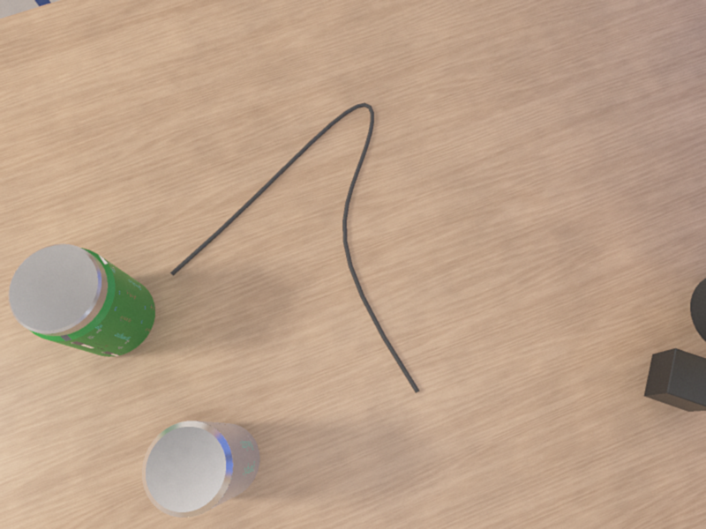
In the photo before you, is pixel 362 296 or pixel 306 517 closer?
pixel 306 517

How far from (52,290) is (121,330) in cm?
7.1

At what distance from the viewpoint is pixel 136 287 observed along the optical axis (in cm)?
51.0

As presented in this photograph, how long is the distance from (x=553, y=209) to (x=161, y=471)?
448mm

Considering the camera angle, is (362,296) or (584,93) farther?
(584,93)

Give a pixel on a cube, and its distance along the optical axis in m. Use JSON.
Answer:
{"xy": [678, 380], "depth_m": 0.486}

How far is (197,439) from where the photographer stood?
400 millimetres

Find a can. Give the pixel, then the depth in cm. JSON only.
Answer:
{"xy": [199, 466], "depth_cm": 39.5}

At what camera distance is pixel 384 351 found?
0.54m

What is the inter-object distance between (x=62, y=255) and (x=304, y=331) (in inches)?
8.86

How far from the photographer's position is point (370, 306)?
1.802 feet

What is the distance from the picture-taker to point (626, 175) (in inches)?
23.31

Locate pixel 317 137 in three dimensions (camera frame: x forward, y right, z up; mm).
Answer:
(604, -39, 140)

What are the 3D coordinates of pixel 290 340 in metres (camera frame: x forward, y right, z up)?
(0.543, -0.062, -0.076)

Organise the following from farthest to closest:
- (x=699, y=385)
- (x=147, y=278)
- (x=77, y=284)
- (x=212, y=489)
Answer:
(x=147, y=278) > (x=699, y=385) > (x=77, y=284) > (x=212, y=489)

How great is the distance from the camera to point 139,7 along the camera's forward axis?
663 millimetres

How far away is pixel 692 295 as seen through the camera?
55.1 centimetres

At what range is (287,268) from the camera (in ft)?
1.85

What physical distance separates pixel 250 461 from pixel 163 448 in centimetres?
8.7
